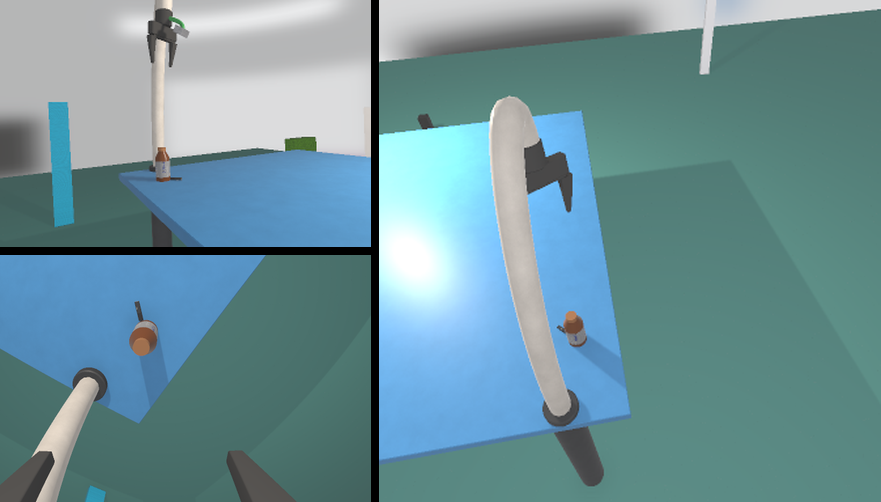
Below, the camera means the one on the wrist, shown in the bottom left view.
### Is the gripper's aim off the bottle located at 144,337 by no more than 10 mm?
nope

### What distance is the battery located at 138,310 from the robot's fingertips?
approx. 410 mm

### If we only count the gripper's forward direction, how far is the bottle located at 144,337 from the fingertips?
approx. 313 mm

